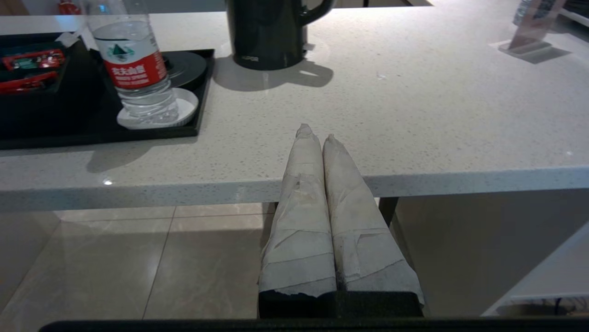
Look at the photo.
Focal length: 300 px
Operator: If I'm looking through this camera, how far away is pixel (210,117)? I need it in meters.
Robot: approximately 0.420 m
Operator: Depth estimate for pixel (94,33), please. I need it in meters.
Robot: approximately 0.312 m
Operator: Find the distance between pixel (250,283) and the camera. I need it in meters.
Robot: approximately 1.157 m
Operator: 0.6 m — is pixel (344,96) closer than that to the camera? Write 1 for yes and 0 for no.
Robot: 1
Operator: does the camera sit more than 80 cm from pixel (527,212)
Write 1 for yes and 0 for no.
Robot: 0
